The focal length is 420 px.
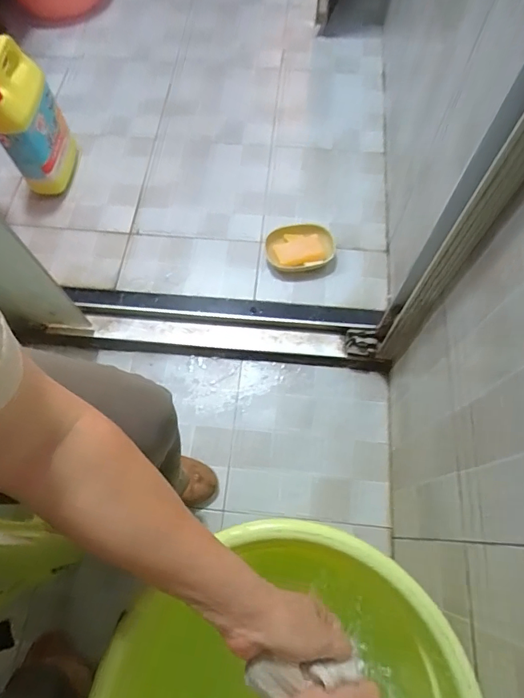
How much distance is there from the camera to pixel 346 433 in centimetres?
78.9

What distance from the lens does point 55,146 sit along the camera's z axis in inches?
37.49

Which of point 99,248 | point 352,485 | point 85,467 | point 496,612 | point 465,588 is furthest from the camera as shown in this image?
point 99,248

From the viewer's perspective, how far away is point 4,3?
1242mm

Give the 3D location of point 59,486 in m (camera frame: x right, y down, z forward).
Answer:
(-0.148, 0.100, 0.305)

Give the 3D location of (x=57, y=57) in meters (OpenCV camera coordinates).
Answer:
(-0.589, -0.843, 1.211)

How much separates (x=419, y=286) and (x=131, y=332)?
0.554 meters

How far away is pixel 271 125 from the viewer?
1038 millimetres

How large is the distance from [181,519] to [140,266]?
0.694m

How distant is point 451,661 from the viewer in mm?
389

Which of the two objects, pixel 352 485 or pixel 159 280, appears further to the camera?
pixel 159 280

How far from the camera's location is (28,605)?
26.09 inches

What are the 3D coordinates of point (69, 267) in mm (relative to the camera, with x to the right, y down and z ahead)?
(-433, -185, 946)

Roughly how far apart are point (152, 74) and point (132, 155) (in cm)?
39.5

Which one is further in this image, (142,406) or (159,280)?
(159,280)

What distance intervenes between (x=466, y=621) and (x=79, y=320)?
770 mm

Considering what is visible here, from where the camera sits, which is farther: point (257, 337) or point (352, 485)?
point (257, 337)

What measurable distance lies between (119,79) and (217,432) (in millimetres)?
980

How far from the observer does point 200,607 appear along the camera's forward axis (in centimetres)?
34.7

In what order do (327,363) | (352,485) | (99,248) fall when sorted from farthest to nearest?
1. (99,248)
2. (327,363)
3. (352,485)

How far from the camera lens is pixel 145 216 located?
957mm

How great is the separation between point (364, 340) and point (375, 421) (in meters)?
0.157

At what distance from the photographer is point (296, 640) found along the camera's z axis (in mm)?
342
